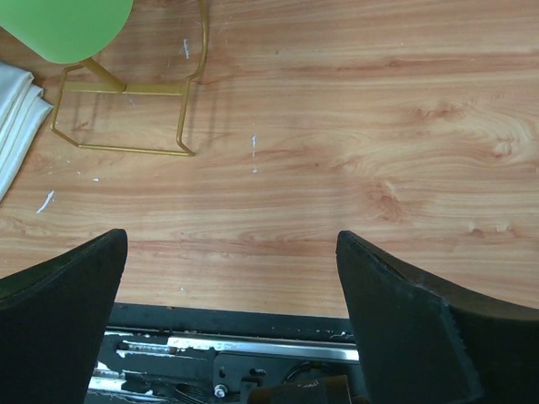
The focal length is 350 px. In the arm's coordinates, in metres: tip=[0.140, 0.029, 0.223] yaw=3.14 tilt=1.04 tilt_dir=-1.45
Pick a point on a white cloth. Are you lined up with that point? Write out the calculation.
White cloth: pixel (3, 110)
Going straight down, the gripper lands at: (281, 245)
Gap right in the picture ≈ -0.332 m
Gap up in the picture ≈ 0.162 m
Picture right, in the arm's axes = (cos(yaw), sin(yaw)) = (cos(3.14), sin(3.14)) = (-1.000, 0.002)
Picture up, in the arm's axes = (-sin(yaw), cos(yaw)) = (-0.002, -1.000)
Move = gap right × picture right + gap up × picture up = -0.332 × (-1.000, 0.002) + 0.162 × (-0.002, -1.000) = (0.332, -0.163) m
Target = tip + move = (0.140, 0.029) + (0.332, -0.163) = (0.472, -0.134) m
Distance to move = √(0.332² + (-0.163)²) = 0.370 m
Lined up (within 0.02 m)? 0.370 ≥ 0.02, so no
